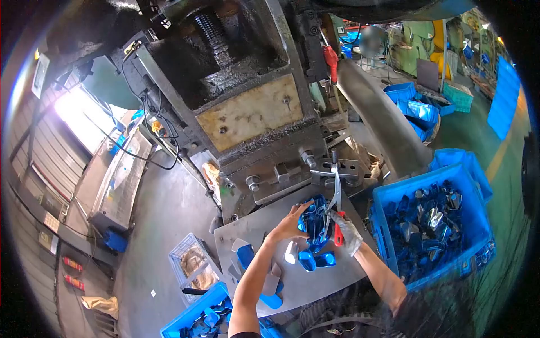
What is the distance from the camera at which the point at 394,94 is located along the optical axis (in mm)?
1575

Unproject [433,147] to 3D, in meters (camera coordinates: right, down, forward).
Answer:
(1.657, -0.281, 1.189)

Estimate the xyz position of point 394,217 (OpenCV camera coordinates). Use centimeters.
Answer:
(43.9, 15.3, 49.6)

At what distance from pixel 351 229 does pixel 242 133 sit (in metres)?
0.34

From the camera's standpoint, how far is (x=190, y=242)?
1487mm

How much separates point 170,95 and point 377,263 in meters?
0.56

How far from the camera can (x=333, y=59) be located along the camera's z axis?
1.183 feet

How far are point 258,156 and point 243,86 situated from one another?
0.16 meters

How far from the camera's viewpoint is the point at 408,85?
1.46 meters

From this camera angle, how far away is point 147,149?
314.6 centimetres

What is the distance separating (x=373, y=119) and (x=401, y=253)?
126.5cm

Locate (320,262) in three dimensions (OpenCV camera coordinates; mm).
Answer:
(131, 241, 424)

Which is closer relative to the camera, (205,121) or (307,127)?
(205,121)

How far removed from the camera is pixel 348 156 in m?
0.61

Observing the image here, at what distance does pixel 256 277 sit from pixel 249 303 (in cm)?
6.6

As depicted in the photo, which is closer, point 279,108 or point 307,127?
point 279,108

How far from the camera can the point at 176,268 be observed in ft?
4.29

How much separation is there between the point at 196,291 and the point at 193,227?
1.20 metres

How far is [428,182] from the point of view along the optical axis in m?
0.46

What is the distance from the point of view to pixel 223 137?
343 mm
